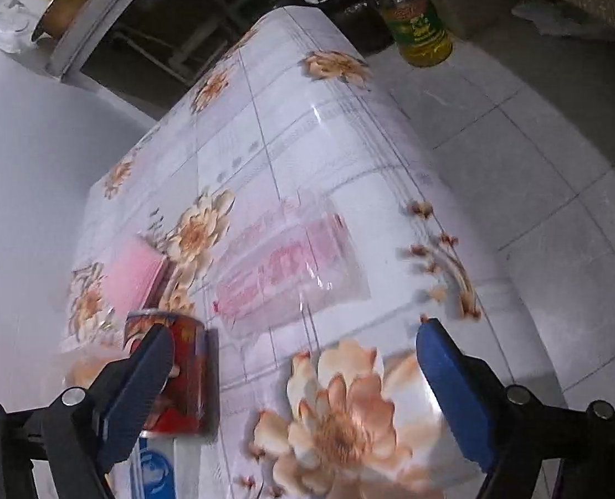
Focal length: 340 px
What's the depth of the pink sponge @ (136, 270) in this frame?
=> ~0.327 m
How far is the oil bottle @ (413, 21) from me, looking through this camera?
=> ~0.716 m
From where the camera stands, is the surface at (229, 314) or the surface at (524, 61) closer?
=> the surface at (229, 314)
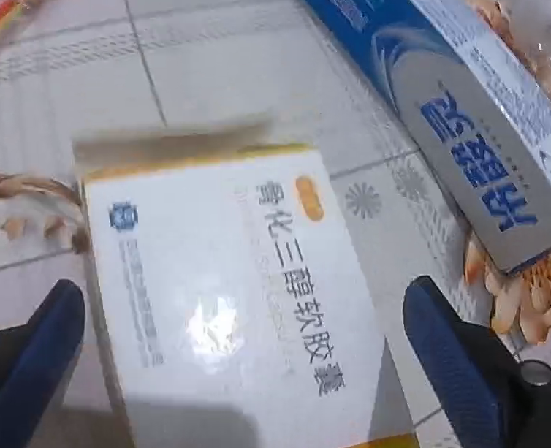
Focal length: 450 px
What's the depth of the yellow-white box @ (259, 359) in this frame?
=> ~0.102 m
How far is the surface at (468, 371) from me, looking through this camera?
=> ~0.083 m
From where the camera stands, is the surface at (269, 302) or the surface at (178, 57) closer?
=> the surface at (269, 302)
